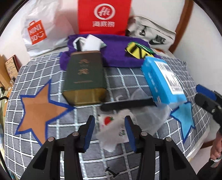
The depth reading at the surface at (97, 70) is 154 mm.
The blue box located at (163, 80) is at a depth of 175 mm.
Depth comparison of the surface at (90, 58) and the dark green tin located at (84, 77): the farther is the surface at (90, 58).
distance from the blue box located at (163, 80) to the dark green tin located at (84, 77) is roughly 179 mm
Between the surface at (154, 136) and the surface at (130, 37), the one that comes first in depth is the surface at (154, 136).
